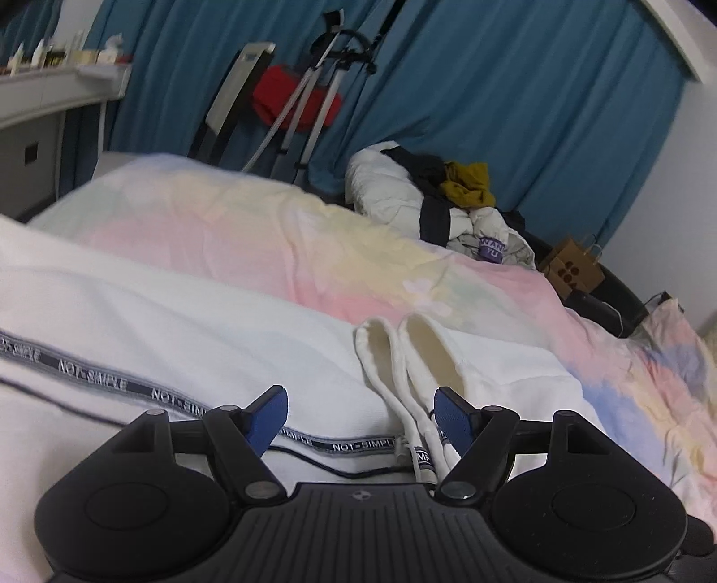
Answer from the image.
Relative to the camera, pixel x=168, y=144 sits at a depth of 130.7 cm.
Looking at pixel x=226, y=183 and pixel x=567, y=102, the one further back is pixel x=567, y=102.
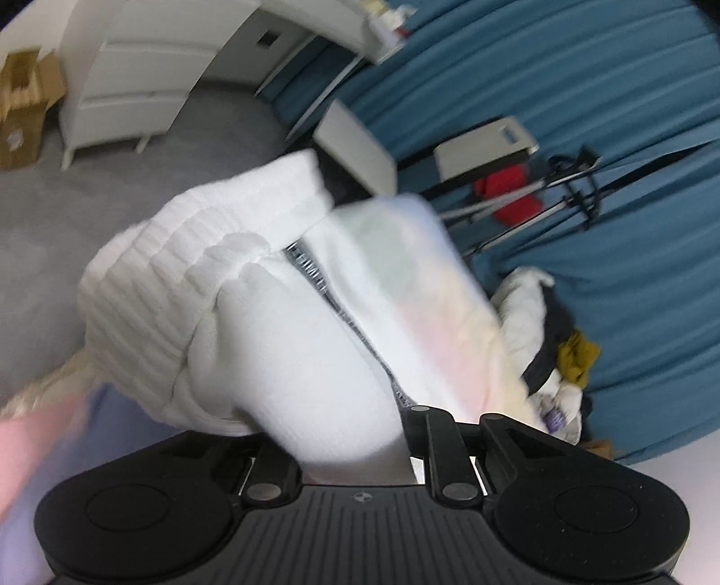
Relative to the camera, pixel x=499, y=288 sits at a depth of 134.0 cm.
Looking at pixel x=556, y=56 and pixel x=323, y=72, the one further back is pixel x=323, y=72.
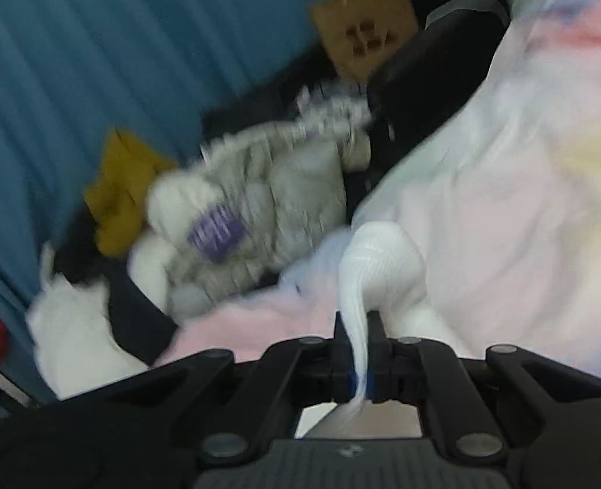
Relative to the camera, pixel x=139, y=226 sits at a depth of 87.3 cm.
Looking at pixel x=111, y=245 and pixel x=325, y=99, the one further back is pixel x=325, y=99.
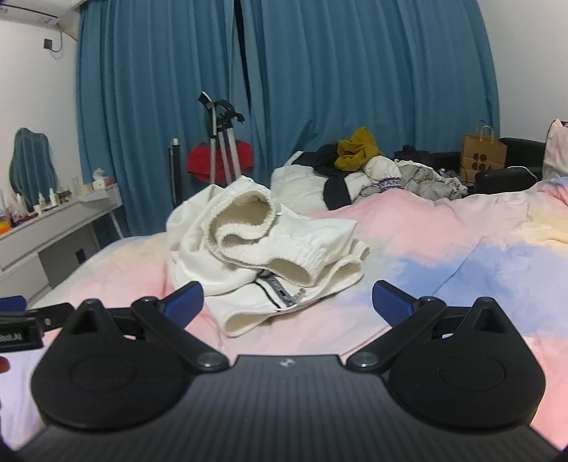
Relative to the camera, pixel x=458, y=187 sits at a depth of 116.1 cm.
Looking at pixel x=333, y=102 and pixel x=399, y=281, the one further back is pixel x=333, y=102.
